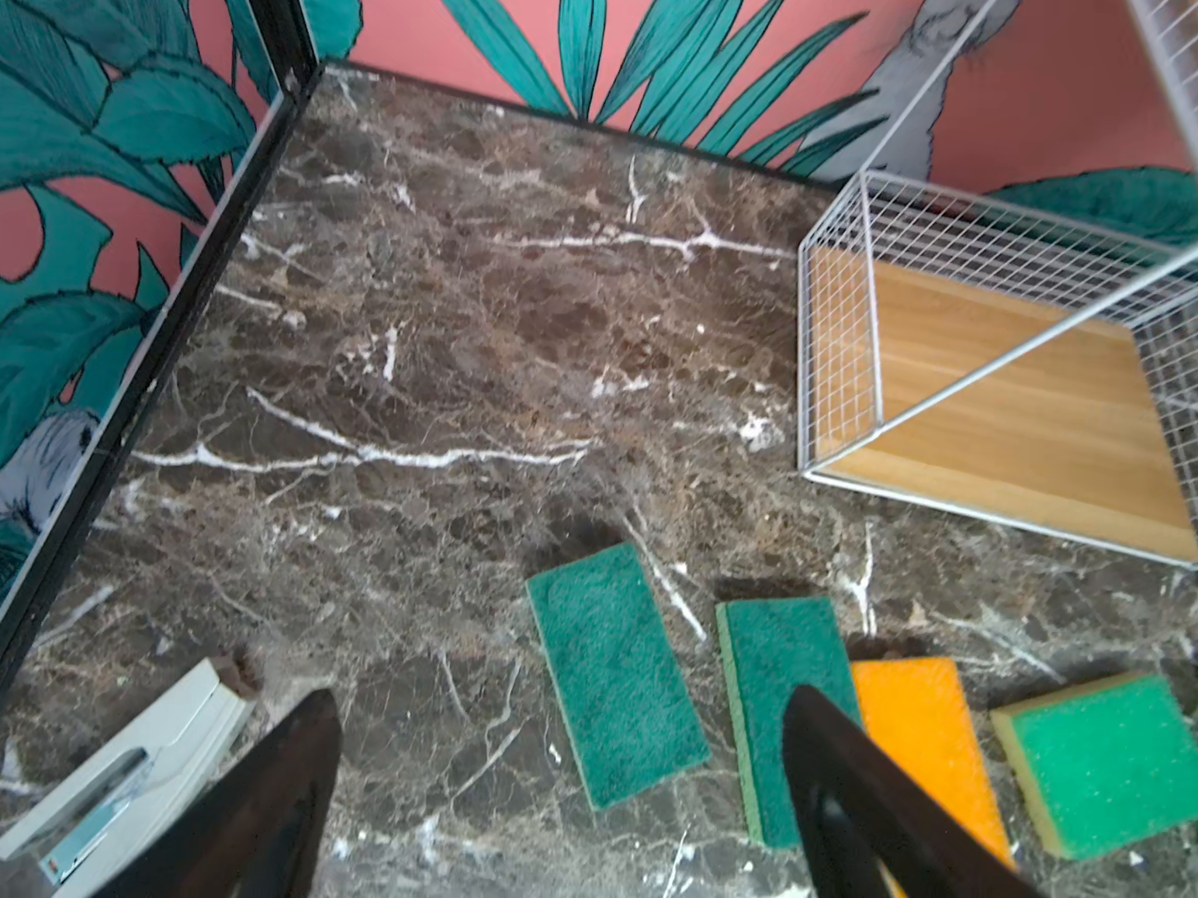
**Question:** If the orange sponge at (916, 715) is pushed straight away from the green sponge at (637, 737), which way does the orange sponge at (916, 715) slide in the image, left or right?
**Answer:** right

**Question:** After a 90-degree clockwise rotation of the image, is the green sponge at (637, 737) positioned above or below the orange sponge at (916, 715)?
**Answer:** above

